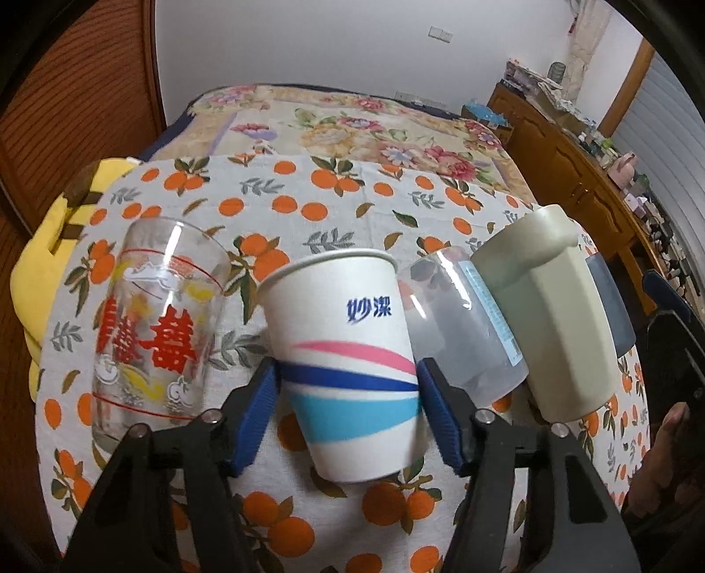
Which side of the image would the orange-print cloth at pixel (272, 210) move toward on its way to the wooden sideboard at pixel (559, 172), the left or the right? Right.
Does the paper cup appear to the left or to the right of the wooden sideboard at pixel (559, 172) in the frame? Left.
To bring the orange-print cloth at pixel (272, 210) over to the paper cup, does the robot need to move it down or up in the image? Down.
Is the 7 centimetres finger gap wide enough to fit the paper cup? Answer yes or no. Yes.
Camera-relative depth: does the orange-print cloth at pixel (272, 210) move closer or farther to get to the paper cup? Closer.
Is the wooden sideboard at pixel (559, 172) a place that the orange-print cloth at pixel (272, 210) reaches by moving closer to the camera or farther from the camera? Farther.
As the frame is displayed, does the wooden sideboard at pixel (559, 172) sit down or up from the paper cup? Up.
